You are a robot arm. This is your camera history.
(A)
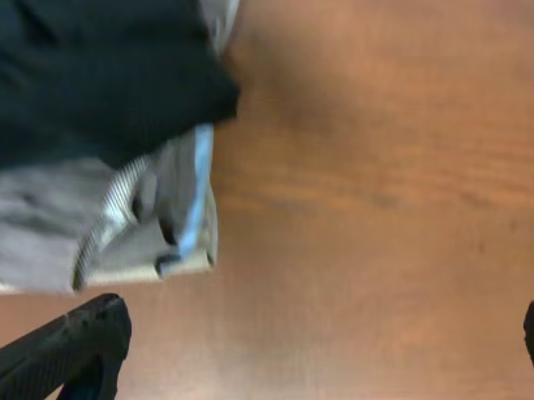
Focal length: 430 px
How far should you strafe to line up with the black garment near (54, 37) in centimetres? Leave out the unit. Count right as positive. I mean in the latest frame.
-13.0
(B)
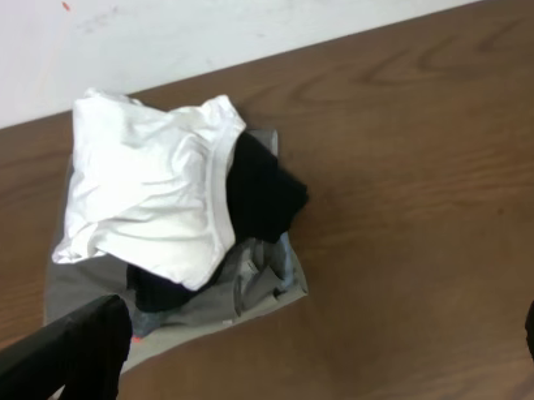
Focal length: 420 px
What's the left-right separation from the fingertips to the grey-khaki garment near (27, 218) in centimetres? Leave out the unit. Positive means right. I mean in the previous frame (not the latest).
-16.5
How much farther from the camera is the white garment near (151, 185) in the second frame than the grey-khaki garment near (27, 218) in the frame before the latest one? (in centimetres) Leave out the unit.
20.5
